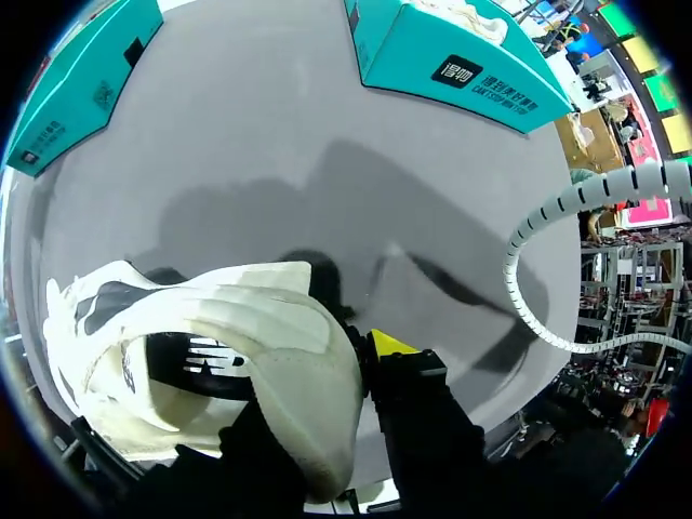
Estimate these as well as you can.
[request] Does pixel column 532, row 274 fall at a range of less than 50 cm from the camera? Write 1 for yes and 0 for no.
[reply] 1
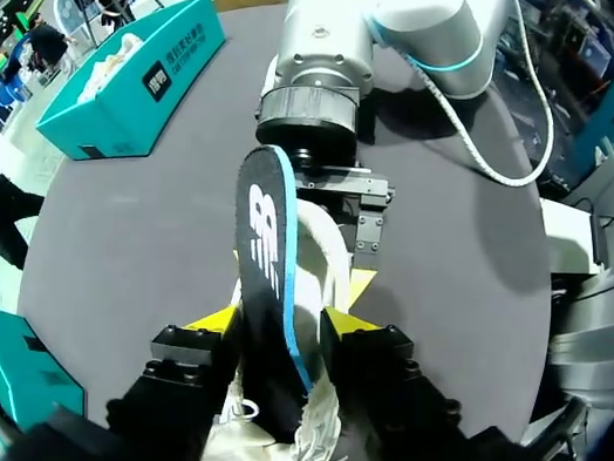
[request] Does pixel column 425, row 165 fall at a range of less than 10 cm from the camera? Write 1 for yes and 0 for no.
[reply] 0
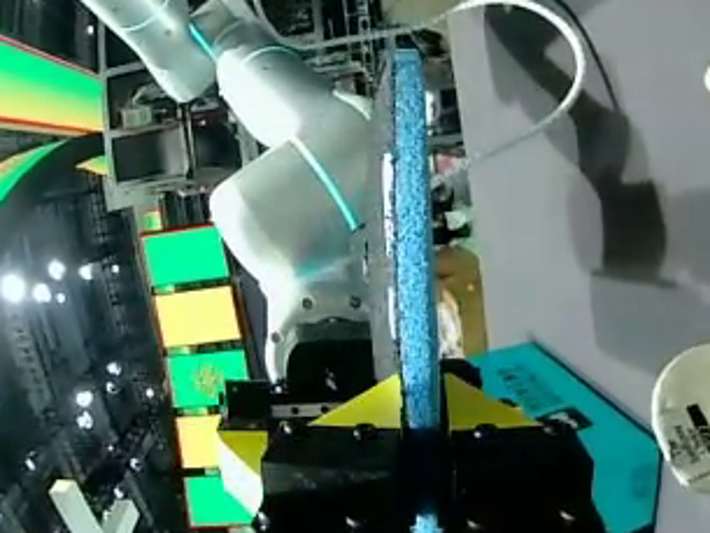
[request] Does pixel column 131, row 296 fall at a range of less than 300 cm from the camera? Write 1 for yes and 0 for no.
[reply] 0
